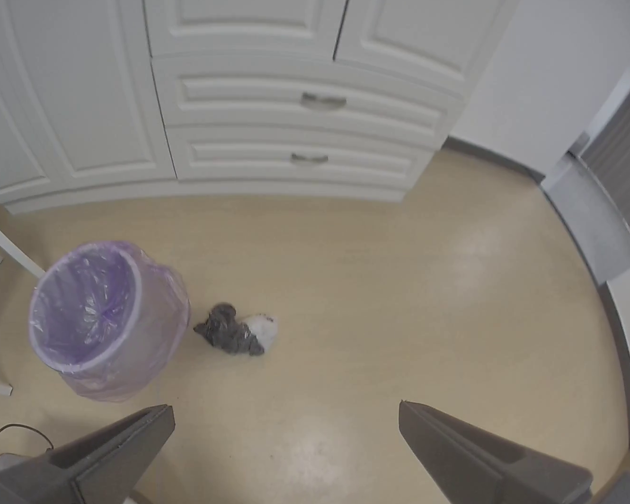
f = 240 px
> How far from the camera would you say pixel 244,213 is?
around 76.2 centimetres
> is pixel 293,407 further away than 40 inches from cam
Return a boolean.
false
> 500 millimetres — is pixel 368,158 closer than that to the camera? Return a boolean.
false
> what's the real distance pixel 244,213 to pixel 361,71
around 51.4 centimetres
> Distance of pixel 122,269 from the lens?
around 34.8 centimetres
